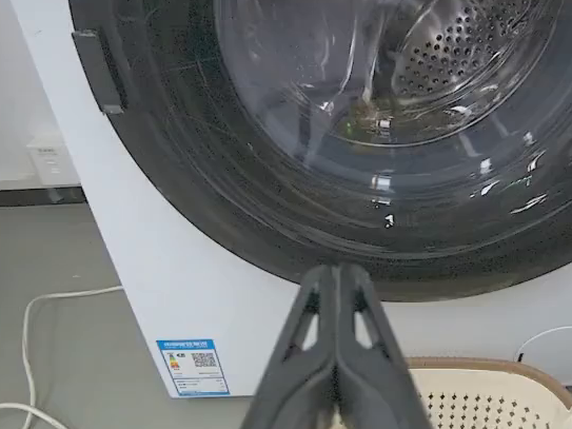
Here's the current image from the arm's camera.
Q: How far is the spot at pixel (x=153, y=335) from where the picture was taken? Tell me briefly.
A: That's 0.611 metres.
Q: quick q: the spot at pixel (x=212, y=226) under 0.2 metres from the cam? Write 1 for yes and 0 for no.
A: 0
Q: How much distance lies between the spot at pixel (x=153, y=335) and the spot at pixel (x=251, y=110), point to point? Tell me briefly.
A: Somewhere around 0.304 metres.
Q: When you look at this picture and think about how far things are from the camera, which would you say is nearer, the spot at pixel (x=441, y=325) or the spot at pixel (x=260, y=166)? Tell me briefly.
A: The spot at pixel (x=260, y=166).
Q: Depth of the spot at pixel (x=42, y=54) from the viewer? Tell me briefly.
A: Estimated at 0.434 metres.
